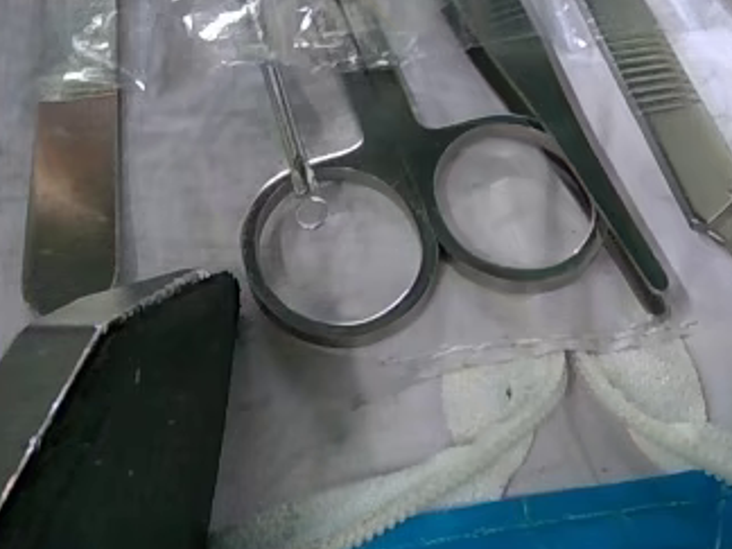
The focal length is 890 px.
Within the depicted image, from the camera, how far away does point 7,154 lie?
0.378 ft

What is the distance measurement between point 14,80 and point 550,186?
73 mm

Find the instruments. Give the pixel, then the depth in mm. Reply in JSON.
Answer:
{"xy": [523, 50], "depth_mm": 122}

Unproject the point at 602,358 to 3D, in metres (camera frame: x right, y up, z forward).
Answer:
(0.025, -0.009, 0.093)

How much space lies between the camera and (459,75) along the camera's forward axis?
12.1 cm

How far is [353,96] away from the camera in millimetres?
118

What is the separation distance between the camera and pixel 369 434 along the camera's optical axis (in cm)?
9.3

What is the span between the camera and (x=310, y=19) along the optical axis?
0.13 metres

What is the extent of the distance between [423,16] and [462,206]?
0.04 meters

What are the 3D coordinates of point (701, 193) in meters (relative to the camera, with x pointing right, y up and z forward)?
(0.041, 0.010, 0.105)

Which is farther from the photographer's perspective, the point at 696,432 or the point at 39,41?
the point at 39,41

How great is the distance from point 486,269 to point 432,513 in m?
0.03

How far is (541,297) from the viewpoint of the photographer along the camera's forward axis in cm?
9.9

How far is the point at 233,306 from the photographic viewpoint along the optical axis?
0.10m

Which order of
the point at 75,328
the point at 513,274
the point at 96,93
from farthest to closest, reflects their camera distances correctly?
the point at 96,93 → the point at 513,274 → the point at 75,328

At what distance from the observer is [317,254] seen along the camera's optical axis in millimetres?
105

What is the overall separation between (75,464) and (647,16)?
0.329 ft

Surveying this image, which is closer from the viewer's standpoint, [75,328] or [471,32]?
[75,328]
